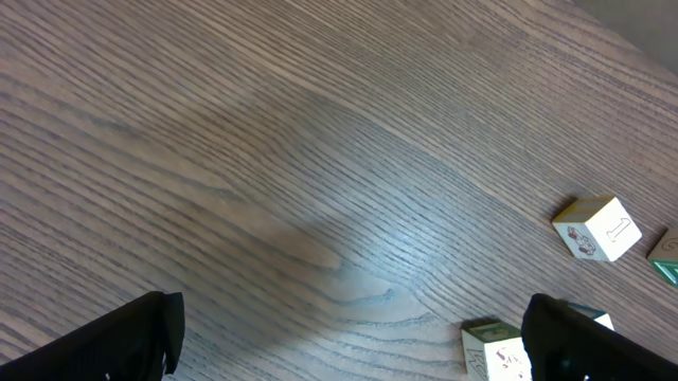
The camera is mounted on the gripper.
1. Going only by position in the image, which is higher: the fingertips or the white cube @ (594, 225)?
the white cube @ (594, 225)
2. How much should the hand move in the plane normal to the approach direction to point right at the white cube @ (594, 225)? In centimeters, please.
right by 15.9cm and down by 4.1cm
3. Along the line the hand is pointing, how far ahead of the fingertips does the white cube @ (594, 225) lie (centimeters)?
11.2cm
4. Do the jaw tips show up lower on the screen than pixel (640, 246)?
yes
